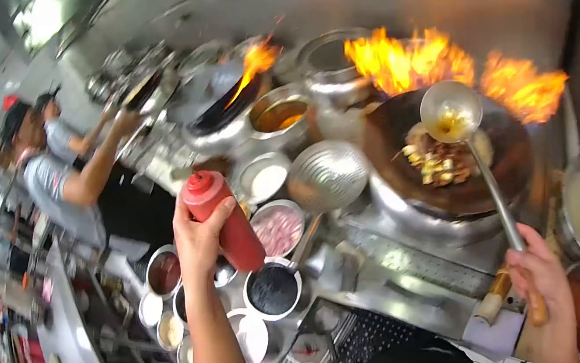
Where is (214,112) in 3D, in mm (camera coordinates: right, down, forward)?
(-355, -322, 1205)

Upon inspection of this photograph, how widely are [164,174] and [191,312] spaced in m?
0.934

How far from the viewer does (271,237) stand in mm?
749

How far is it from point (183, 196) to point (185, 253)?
3.35 inches

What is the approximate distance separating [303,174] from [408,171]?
328mm

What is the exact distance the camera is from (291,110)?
38.18 inches

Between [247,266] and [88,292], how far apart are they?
1.863 metres

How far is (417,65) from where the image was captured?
0.712m

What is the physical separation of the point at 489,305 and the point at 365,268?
324mm

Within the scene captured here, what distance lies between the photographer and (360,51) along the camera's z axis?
770 millimetres

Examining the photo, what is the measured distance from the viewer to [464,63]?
2.159ft

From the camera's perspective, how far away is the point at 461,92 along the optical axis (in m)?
0.521

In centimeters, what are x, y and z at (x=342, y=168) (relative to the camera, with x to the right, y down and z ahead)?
(16.4, -4.1, 83.6)

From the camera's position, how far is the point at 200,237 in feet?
1.170

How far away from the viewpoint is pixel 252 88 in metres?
1.160

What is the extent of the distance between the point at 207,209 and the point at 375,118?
0.553m

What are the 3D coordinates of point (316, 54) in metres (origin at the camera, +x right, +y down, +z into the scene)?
(0.108, -0.551, 1.079)

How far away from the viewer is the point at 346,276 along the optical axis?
60.7 cm
